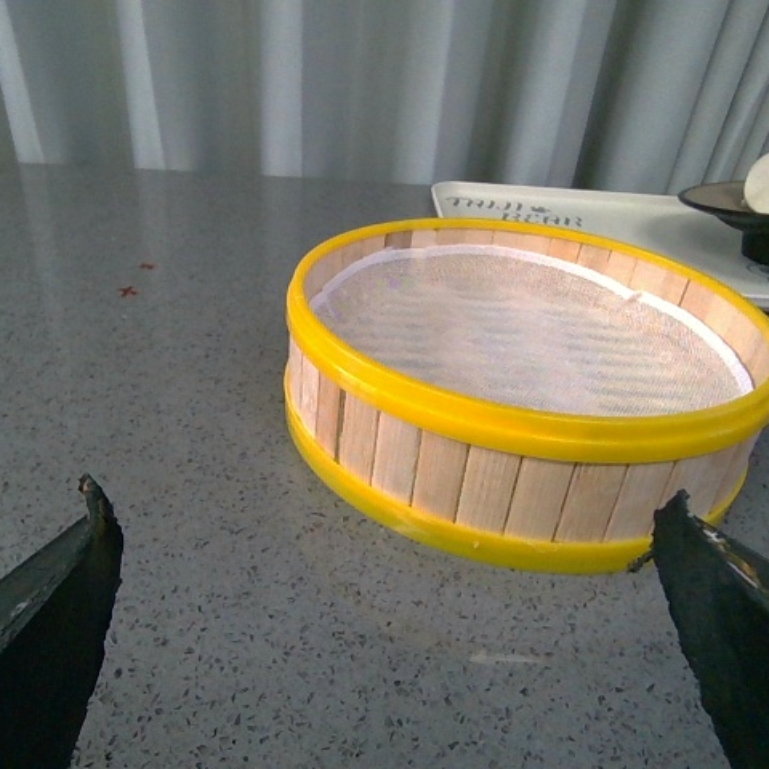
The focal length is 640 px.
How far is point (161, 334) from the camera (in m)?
0.386
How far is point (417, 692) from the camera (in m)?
0.192
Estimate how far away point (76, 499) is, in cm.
25.8
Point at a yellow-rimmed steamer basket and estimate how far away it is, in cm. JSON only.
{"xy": [494, 481], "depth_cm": 21.9}
